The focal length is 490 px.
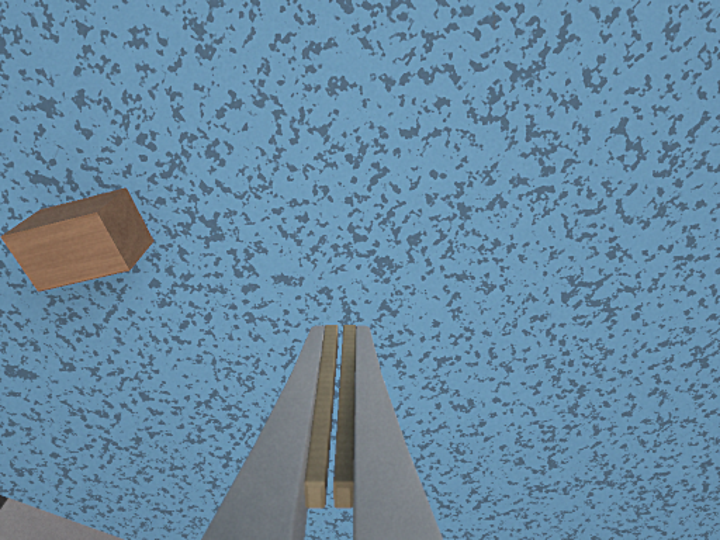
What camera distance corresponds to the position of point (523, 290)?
0.214 metres

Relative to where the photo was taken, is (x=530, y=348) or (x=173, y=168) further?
(x=530, y=348)

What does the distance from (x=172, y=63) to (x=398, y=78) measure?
78mm

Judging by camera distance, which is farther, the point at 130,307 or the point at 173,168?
the point at 130,307

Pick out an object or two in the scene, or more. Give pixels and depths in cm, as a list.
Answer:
- block (79,241): 17.3 cm

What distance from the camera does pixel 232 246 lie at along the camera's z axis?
203 millimetres

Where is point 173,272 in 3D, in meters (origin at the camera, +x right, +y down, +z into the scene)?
(-0.080, 0.001, 0.209)

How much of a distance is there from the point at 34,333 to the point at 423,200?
0.188 metres

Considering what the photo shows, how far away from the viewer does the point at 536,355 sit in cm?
23.2

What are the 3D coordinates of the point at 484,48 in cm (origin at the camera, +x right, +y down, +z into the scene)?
(4.2, -7.5, 16.6)

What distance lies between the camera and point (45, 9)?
6.29 inches

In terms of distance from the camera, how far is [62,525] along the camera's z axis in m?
1.485

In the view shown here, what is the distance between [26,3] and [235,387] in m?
0.174

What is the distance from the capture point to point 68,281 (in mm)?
181

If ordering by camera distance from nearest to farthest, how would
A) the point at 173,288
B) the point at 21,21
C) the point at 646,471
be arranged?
1. the point at 21,21
2. the point at 173,288
3. the point at 646,471

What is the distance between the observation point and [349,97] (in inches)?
6.83

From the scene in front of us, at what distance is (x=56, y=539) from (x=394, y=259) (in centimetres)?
183.4

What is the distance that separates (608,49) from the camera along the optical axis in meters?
0.166
